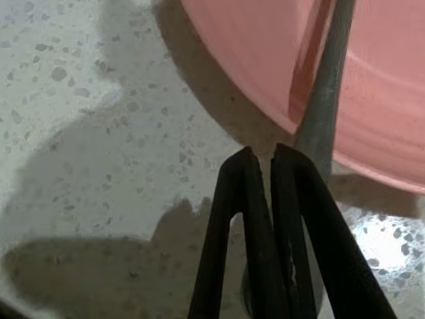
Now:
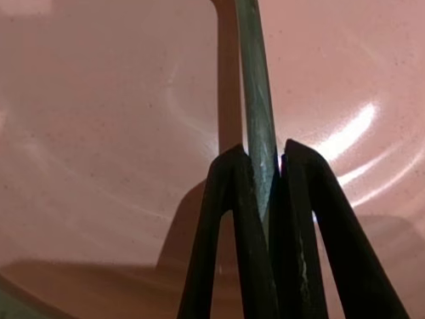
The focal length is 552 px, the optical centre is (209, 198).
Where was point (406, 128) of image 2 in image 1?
out of view
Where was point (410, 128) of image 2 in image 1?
out of view
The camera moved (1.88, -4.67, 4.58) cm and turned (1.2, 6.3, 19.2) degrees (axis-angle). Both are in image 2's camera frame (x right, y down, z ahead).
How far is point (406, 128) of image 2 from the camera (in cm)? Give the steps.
Same point in image 1: out of view, so can't triangulate
Estimated depth ≈ 14.2 cm
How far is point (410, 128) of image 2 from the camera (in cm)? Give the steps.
Same point in image 1: out of view, so can't triangulate
Estimated depth ≈ 14.2 cm
